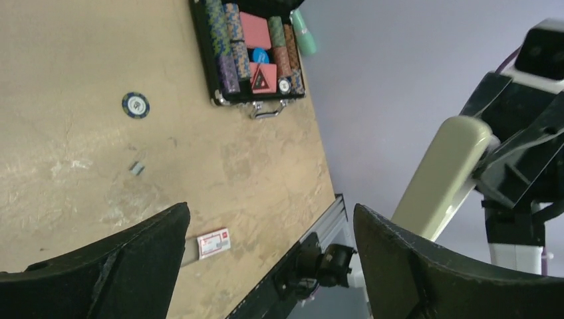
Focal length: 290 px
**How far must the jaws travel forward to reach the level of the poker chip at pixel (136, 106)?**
0.263 m

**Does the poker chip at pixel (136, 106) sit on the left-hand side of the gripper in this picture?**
yes

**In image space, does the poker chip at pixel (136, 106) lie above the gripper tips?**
yes

